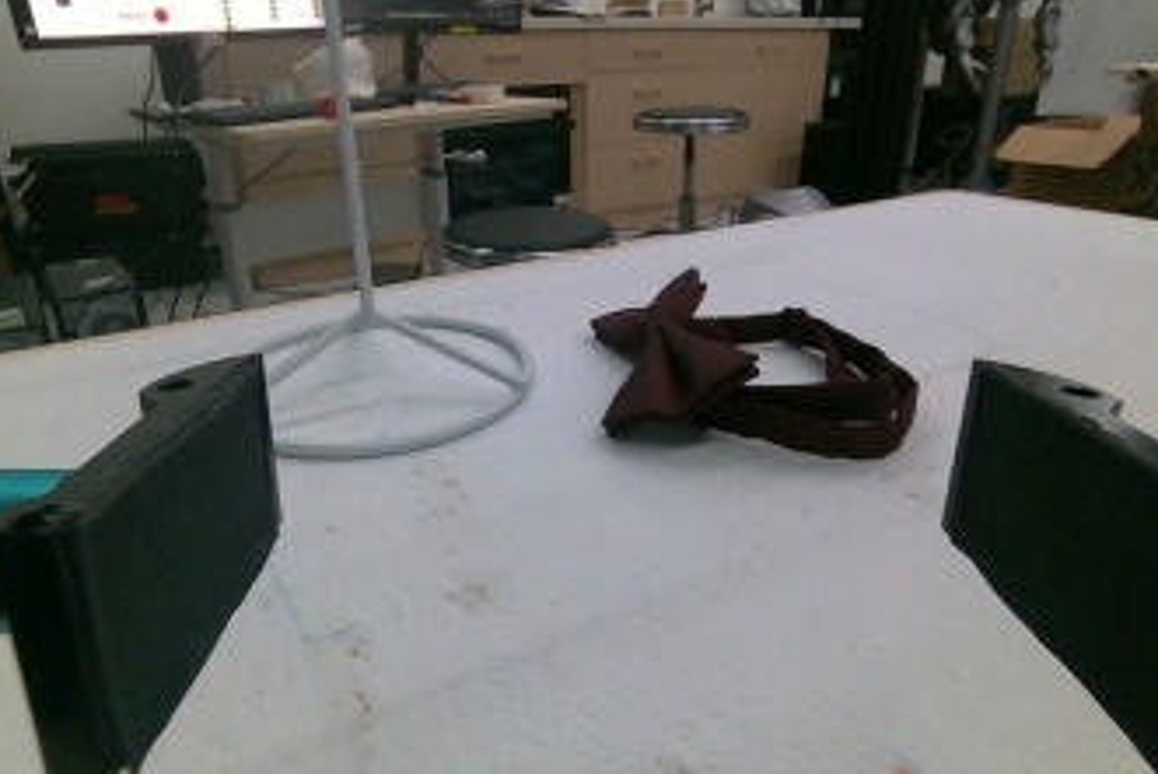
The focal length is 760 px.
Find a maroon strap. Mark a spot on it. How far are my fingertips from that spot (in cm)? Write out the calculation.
Where the fingertips would meet: pixel (600, 404), depth ≈ 11.4 cm
Maroon strap: pixel (841, 415), depth ≈ 25.9 cm
Ahead = object depth − fingertip depth = 25.9 − 11.4 = 14.5 cm
Right of the fingertips ≈ 9.5 cm
Down from the fingertips ≈ 1.3 cm
Distance = √(ahead² + right² + down²) = √(14.5² + 9.5² + 1.3²) = 17.4 cm
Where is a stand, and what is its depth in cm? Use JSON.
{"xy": [512, 372], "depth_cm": 32.7}
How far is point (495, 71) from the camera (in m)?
2.664
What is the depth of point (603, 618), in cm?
19.2
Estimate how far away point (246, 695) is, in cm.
17.1
